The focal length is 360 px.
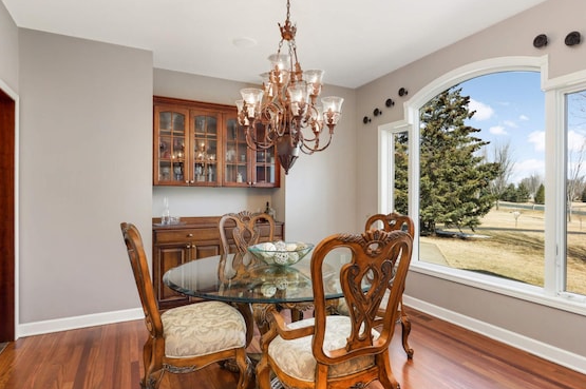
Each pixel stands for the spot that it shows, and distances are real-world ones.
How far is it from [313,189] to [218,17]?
2.44 m

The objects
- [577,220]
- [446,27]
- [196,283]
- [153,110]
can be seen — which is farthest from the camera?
[153,110]

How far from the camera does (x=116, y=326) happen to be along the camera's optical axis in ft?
11.5

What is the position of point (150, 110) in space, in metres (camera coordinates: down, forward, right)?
(-0.87, 3.81, -1.47)

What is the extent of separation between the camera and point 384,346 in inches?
69.2

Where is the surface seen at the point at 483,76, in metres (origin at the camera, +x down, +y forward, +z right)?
(-1.15, 3.49, 1.85)

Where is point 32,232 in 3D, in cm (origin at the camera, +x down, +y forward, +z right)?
(35, 336, -236)

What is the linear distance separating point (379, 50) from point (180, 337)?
324cm

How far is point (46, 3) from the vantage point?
2931 mm

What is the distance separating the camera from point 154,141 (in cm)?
412

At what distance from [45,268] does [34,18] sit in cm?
219

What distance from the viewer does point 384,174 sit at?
458 cm

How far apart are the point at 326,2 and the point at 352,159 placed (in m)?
2.52

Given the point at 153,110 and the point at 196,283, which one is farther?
the point at 153,110

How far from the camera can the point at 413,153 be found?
4.13m

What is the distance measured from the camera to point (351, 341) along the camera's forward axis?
65.9 inches

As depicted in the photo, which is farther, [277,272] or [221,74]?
[221,74]

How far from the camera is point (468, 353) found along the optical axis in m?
2.78

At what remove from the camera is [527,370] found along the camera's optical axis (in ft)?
8.19

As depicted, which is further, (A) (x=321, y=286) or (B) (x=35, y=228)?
(B) (x=35, y=228)

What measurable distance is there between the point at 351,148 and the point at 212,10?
2.69 meters

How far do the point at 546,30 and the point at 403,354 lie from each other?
275 cm

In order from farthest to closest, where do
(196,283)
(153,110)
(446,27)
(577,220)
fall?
1. (153,110)
2. (446,27)
3. (577,220)
4. (196,283)
